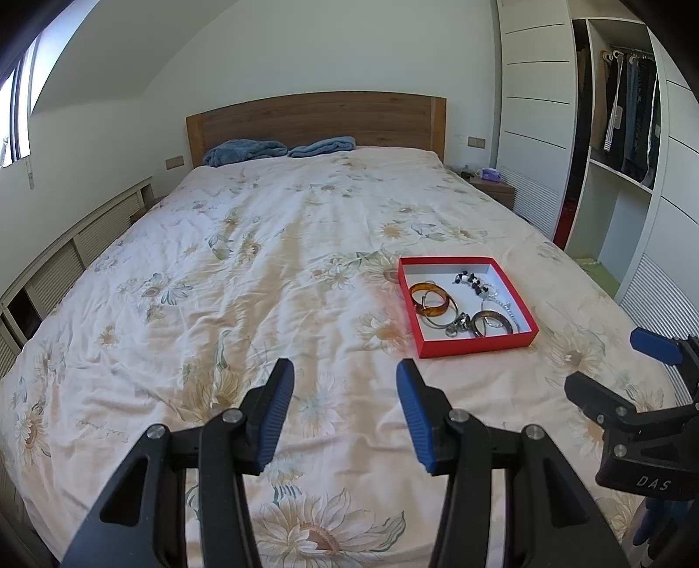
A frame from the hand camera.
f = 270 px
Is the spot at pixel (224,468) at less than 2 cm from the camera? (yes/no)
no
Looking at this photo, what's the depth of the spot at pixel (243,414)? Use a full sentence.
The distance between the lens and the spot at pixel (243,414) is 7.8 cm.
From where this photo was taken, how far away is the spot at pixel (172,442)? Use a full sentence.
Along the camera's viewing axis, the spot at pixel (172,442) is 6.5 cm out.
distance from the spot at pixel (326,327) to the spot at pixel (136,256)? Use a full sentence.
The estimated distance from the spot at pixel (136,256) to the spot at pixel (326,327) is 71.6 cm.
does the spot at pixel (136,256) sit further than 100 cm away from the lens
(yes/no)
no
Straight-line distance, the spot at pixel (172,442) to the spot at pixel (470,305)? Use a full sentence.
The spot at pixel (470,305) lies at a distance from the spot at pixel (172,442) of about 47.1 cm.
